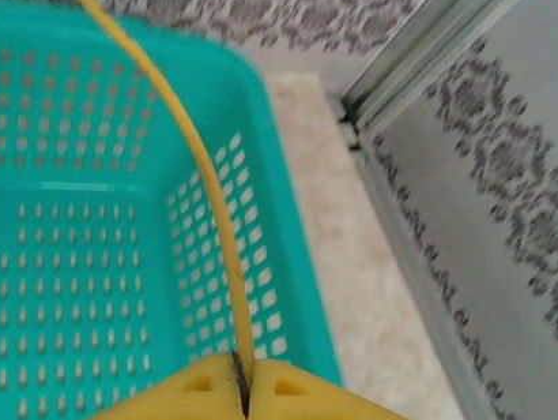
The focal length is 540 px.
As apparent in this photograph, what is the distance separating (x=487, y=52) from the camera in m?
0.415

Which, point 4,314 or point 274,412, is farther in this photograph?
point 4,314

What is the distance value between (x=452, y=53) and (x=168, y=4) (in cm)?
23.4

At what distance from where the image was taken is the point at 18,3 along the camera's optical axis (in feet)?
0.763

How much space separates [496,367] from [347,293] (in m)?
0.154

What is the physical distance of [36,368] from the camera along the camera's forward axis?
0.261 m

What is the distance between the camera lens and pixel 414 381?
370mm

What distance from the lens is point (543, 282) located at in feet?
1.312

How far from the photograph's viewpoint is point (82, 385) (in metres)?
0.267

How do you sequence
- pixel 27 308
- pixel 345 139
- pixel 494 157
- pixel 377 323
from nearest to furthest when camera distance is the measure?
pixel 27 308
pixel 377 323
pixel 494 157
pixel 345 139

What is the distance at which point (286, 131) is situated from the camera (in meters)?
0.423

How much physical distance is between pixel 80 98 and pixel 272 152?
0.345ft

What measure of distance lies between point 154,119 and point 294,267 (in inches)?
4.88

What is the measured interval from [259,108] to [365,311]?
0.175 meters

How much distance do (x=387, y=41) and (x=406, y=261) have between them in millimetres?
186

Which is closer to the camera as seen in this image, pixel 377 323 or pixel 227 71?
pixel 227 71

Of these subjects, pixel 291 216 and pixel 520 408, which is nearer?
pixel 291 216

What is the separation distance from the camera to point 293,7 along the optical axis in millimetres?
378

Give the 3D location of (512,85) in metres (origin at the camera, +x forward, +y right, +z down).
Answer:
(0.403, 0.173, -0.093)

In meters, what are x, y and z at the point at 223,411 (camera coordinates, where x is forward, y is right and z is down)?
(0.073, -0.008, 0.027)

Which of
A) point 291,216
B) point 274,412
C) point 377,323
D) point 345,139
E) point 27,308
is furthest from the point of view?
point 345,139

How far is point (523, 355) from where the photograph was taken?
16.50 inches

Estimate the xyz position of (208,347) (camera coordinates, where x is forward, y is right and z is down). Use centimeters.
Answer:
(27.8, -3.6, 7.0)
